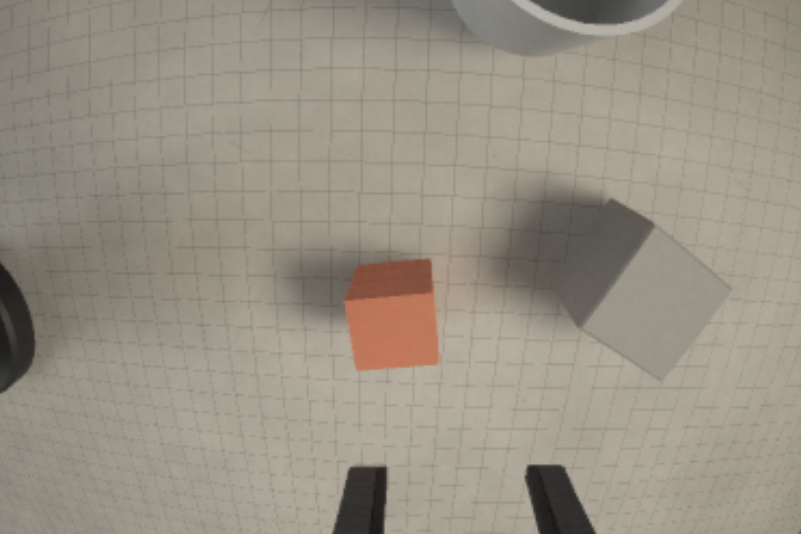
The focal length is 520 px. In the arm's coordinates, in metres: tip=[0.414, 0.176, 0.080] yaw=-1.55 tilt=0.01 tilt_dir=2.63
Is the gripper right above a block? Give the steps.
Block: pixel (394, 316)
Where the gripper would land: (439, 286)
Offset right in the image: about -0.019 m
Offset up in the image: about 0.003 m
Image right, in the arm's axes = (cos(yaw), sin(yaw)) = (cos(-1.55), sin(-1.55)) = (0.021, -1.000)
Image up, in the arm's axes = (-sin(yaw), cos(yaw)) = (1.000, 0.021)
Move = offset right * image right + offset up * image up = -0.019 * (0.021, -1.000) + 0.003 * (1.000, 0.021) = (0.003, 0.019) m
Target = tip + move = (0.414, 0.176) + (0.003, 0.019) = (0.417, 0.195) m
Distance to move = sqrt(0.003^2 + 0.019^2) = 0.019 m
Lined up (within 0.02 m)? 0.019 < 0.02, so yes
